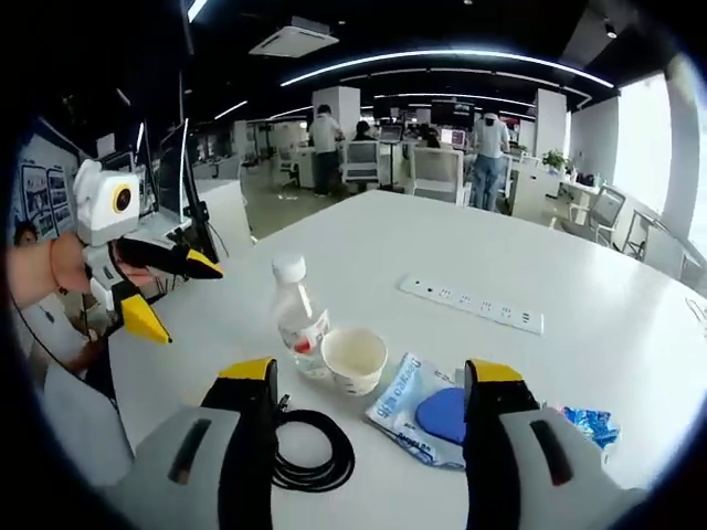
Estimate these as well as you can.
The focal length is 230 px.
is pixel <495, 293> closer than 0.22 m to the camera
Write 1 for yes and 0 for no.
=> 0
Between pixel <451, 82> and pixel <528, 138>, how far is it (m)? Leave out the unit.
=> 2.28
For the log: distance between pixel <495, 293> and pixel <505, 193> (m)? Leave out the unit.
=> 2.64
